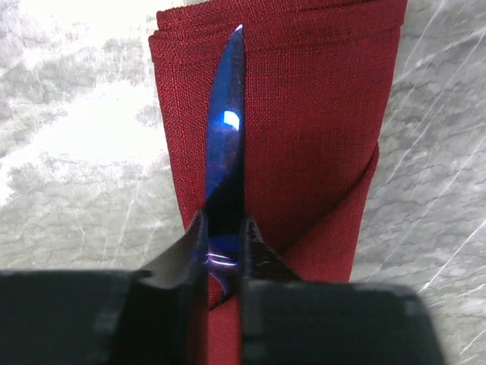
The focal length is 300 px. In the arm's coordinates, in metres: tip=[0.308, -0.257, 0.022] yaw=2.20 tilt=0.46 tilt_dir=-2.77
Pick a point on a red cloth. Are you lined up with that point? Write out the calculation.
Red cloth: pixel (321, 56)
Going straight down, the gripper lands at: (230, 219)
Error right in the picture ≈ 0.035 m
Error up in the picture ≈ 0.076 m
Picture right, in the arm's axes = (cos(yaw), sin(yaw)) = (cos(2.20), sin(2.20)) = (-0.589, 0.808)
Picture up, in the arm's axes = (-sin(yaw), cos(yaw)) = (-0.808, -0.589)
Move = error right * picture right + error up * picture up = 0.035 * (-0.589, 0.808) + 0.076 * (-0.808, -0.589) = (-0.082, -0.016) m
Goal = tip + move = (0.308, -0.257) + (-0.082, -0.016) = (0.226, -0.273) m
Length of the move = sqrt((-0.082)^2 + (-0.016)^2) = 0.084 m
Lined up (within 0.02 m)? 0.084 >= 0.02, so no
